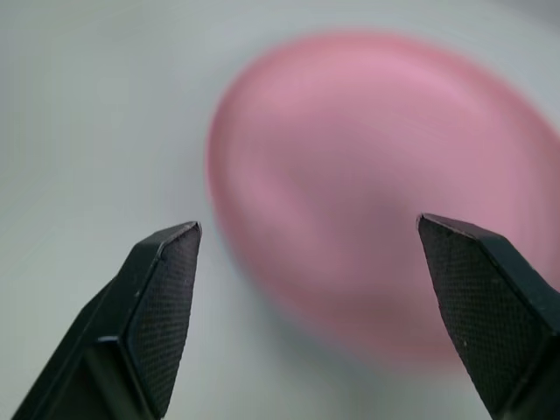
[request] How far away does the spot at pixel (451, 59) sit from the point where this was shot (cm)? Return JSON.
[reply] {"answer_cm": 23.1}
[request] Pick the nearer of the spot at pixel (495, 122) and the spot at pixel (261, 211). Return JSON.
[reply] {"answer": "spot at pixel (261, 211)"}
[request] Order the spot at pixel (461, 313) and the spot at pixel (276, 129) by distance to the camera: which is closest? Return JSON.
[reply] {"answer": "spot at pixel (461, 313)"}
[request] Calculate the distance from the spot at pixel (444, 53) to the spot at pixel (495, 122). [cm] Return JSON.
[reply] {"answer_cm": 5.8}
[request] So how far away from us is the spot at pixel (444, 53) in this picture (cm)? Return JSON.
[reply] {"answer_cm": 23.2}
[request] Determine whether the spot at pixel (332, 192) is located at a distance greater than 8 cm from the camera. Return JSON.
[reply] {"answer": true}
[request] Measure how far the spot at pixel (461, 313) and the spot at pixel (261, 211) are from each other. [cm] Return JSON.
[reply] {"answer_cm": 11.1}
